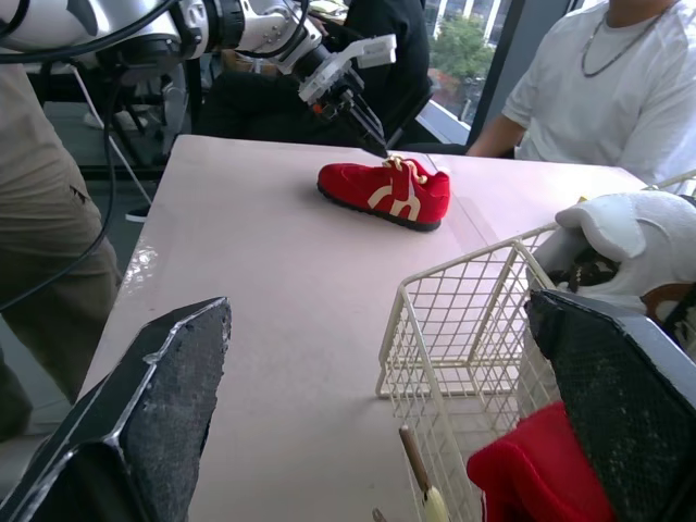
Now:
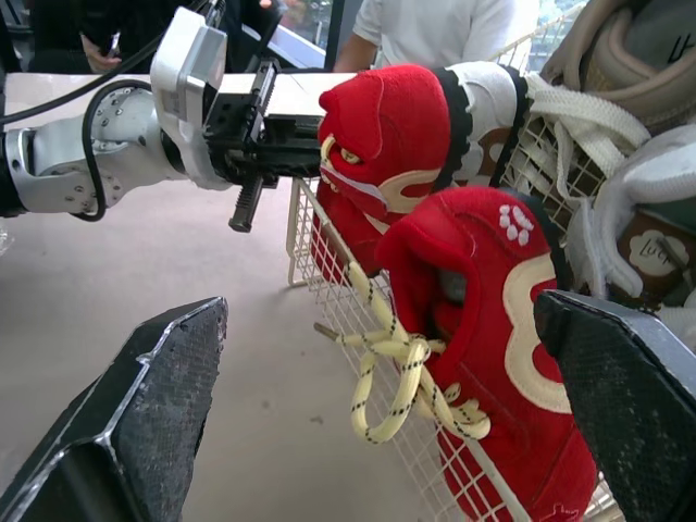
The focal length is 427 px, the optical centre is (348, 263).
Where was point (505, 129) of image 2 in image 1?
[685, 285]
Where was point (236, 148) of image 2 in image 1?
moved
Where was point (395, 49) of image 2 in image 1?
[544, 133]
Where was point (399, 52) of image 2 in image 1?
[548, 137]
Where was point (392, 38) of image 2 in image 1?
[542, 122]
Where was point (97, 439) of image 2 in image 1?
on the gripper
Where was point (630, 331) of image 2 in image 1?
on the gripper
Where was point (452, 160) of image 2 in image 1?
hidden
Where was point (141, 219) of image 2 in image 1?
[247, 288]
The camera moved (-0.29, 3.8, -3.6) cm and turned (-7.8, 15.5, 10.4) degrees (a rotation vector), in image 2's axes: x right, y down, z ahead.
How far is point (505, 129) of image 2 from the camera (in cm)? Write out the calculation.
Same point in image 1: (685, 285)
Lens distortion: too large to triangulate
Depth ≈ 25.0 cm
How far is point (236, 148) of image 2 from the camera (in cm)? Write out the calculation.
Same point in image 1: it moved, so can't triangulate
Depth ≈ 25.8 cm
